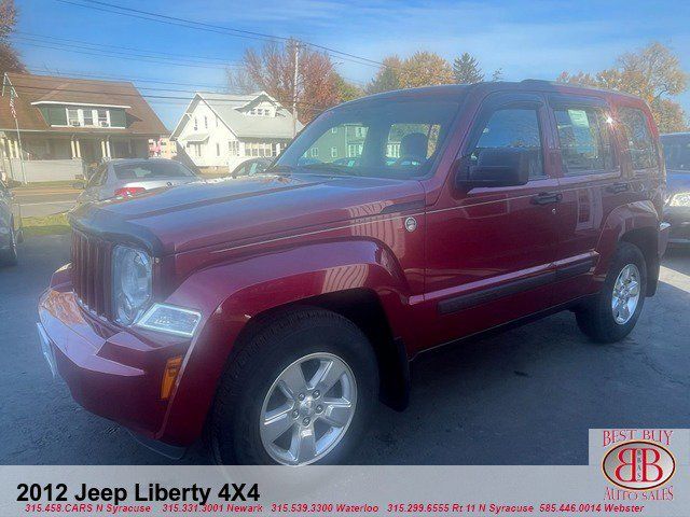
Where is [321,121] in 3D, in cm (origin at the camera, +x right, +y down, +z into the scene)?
(-19, -112, 438)

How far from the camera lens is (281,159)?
4246 mm

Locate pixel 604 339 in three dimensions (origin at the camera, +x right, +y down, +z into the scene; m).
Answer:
(2.20, 0.69, 4.56)

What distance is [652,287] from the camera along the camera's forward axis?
4.90 m

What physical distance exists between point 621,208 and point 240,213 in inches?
126

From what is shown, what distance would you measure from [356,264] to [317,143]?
5.82 feet

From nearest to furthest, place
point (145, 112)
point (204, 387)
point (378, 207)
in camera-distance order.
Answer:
point (204, 387) → point (378, 207) → point (145, 112)

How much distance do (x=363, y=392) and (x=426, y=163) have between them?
137 centimetres

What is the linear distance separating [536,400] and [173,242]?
8.70ft

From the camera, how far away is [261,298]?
2.31 metres

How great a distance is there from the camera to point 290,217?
2521 millimetres

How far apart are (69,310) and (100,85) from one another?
42241 millimetres

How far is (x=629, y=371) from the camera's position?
4078 mm

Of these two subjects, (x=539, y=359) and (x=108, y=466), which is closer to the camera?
(x=108, y=466)

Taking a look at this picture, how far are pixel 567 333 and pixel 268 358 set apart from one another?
3498 millimetres

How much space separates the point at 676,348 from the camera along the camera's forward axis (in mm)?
4520

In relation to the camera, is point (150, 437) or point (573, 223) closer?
point (150, 437)

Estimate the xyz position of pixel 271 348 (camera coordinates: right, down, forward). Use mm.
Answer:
(-328, 400, 2391)

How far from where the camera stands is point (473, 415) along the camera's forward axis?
11.3 feet

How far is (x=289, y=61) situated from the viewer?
58.3 m

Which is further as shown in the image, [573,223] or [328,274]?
[573,223]

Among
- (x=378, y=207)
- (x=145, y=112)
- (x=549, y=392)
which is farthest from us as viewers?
(x=145, y=112)

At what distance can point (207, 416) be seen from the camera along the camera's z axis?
7.81ft
